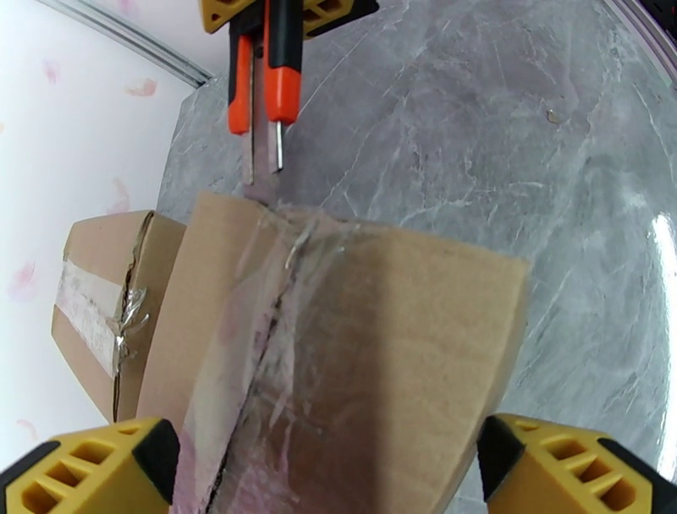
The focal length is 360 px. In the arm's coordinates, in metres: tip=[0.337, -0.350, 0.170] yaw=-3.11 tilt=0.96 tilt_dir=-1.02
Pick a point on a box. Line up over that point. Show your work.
Box: pixel (355, 355)
Spot straight below the gripper: (338, 439)
Offset right in the picture: about 0.008 m
Offset up in the picture: about 0.024 m
Picture right, in the arm's axes = (cos(yaw), sin(yaw)) = (cos(-3.11), sin(-3.11)) = (-1.000, -0.032)
Picture up, in the arm's axes = (-sin(yaw), cos(yaw)) = (0.032, -1.000)
Move = offset right * picture right + offset up * picture up = 0.008 * (-1.000, -0.032) + 0.024 * (0.032, -1.000) = (-0.007, -0.024) m
New position = tip + move = (0.337, -0.350) + (-0.007, -0.024) = (0.330, -0.374) m
Distance to move = sqrt((-0.007)^2 + (-0.024)^2) = 0.025 m
Already lined up (within 0.02 m)? 0.025 >= 0.02, so no
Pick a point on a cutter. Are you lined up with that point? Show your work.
Cutter: pixel (274, 93)
Spot straight below the gripper: (338, 439)
Offset right in the picture: about -0.012 m
Offset up in the picture: about 0.110 m
Picture right, in the arm's axes = (cos(yaw), sin(yaw)) = (cos(-3.11), sin(-3.11)) = (-1.000, -0.032)
Picture up, in the arm's axes = (-sin(yaw), cos(yaw)) = (0.032, -1.000)
Move = offset right * picture right + offset up * picture up = -0.012 * (-1.000, -0.032) + 0.110 * (0.032, -1.000) = (0.016, -0.110) m
New position = tip + move = (0.337, -0.350) + (0.016, -0.110) = (0.353, -0.460) m
Distance to move = sqrt(0.016^2 + (-0.110)^2) = 0.111 m
Lined up (within 0.02 m)? 0.111 >= 0.02, so no
